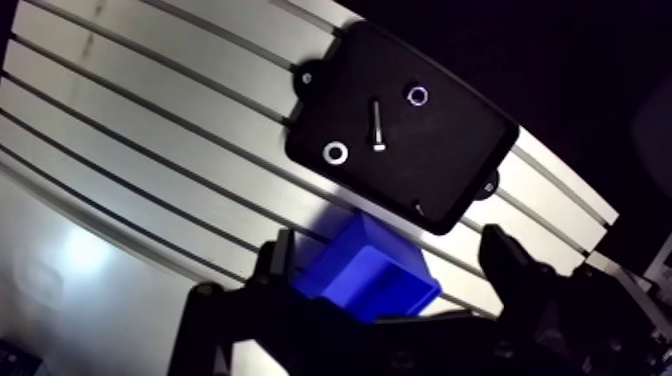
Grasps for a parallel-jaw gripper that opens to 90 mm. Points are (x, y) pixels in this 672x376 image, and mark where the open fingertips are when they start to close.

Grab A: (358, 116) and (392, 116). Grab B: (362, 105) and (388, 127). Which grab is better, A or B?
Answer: A

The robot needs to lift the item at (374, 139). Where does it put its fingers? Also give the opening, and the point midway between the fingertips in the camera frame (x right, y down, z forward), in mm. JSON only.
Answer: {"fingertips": [[357, 125], [393, 119]], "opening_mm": 35, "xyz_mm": [52, -66, 361]}

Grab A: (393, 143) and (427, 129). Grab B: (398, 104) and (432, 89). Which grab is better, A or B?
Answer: B

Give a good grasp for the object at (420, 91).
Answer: [[399, 109], [428, 78]]

